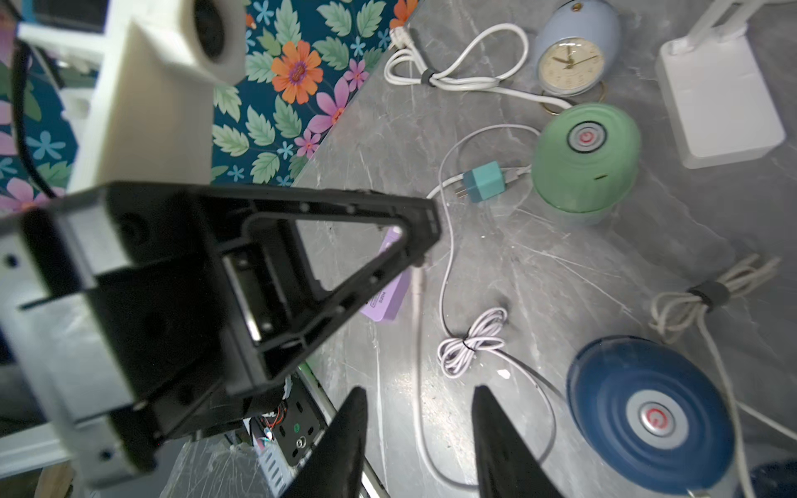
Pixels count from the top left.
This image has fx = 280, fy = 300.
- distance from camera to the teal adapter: 34 centimeters
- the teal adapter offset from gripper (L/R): right by 9 centimeters
